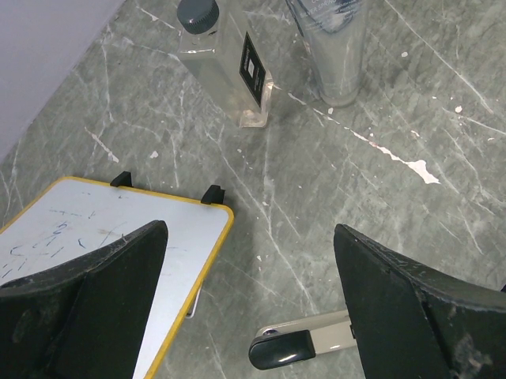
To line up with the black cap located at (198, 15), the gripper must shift left.
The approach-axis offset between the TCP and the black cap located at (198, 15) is 20 centimetres.
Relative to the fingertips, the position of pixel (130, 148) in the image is higher.
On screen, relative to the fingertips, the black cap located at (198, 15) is higher.
